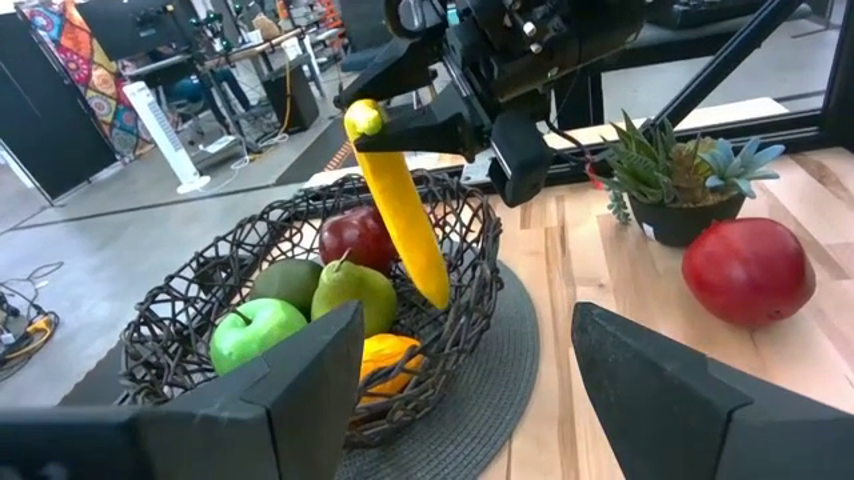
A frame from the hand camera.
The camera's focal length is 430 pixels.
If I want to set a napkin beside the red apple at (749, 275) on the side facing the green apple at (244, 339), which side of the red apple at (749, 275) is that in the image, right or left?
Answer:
left
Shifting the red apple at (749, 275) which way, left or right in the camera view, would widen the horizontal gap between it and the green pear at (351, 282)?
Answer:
right
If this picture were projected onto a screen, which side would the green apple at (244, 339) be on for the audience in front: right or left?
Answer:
left
